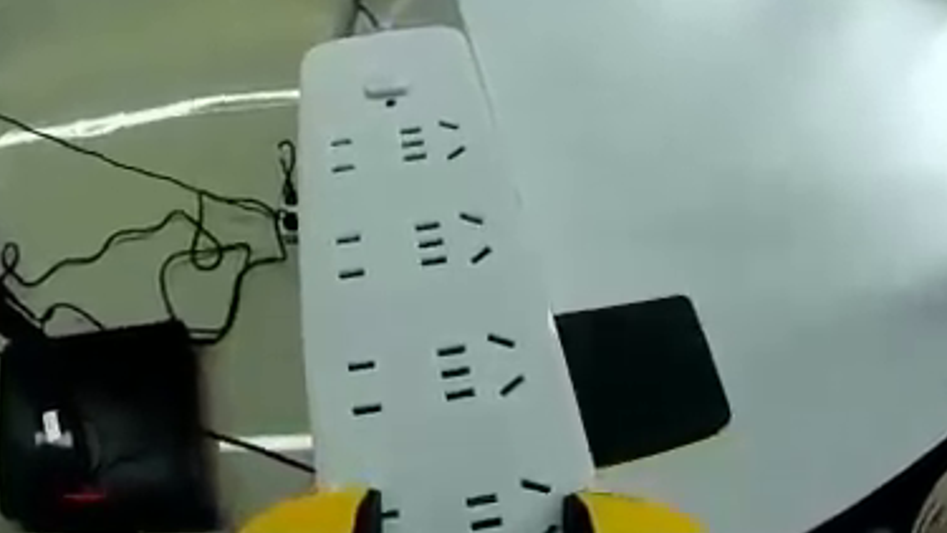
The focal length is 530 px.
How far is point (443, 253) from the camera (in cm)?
16.3
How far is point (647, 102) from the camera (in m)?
0.237
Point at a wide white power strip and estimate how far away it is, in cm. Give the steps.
Position in the image: (440, 390)
Edge pixels: (305, 371), (547, 306)
Apparent size = √((547 − 305)² + (371 − 306)²) = 251 px
Actual size ≈ 7.2 cm
Depth = focal length × actual size / apparent size = 530 × 7.2 / 251 = 15.2 cm
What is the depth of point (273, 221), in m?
1.054
